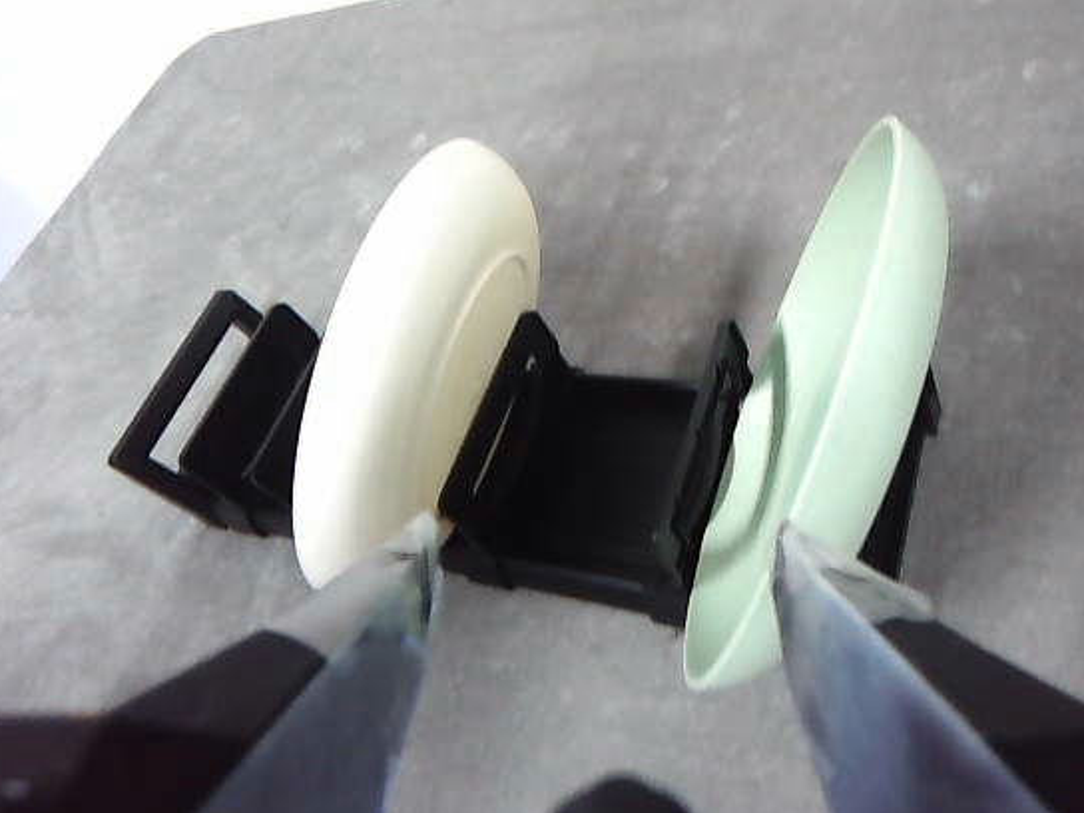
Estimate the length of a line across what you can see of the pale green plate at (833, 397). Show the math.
Actual span: about 16.1 cm
Opposite edges: (727, 685), (924, 152)
Span in the image = sqrt((924 - 727)^2 + (685 - 152)^2) = 568 px
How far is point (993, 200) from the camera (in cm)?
44.1
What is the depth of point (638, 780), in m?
0.355
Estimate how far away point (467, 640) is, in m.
0.422
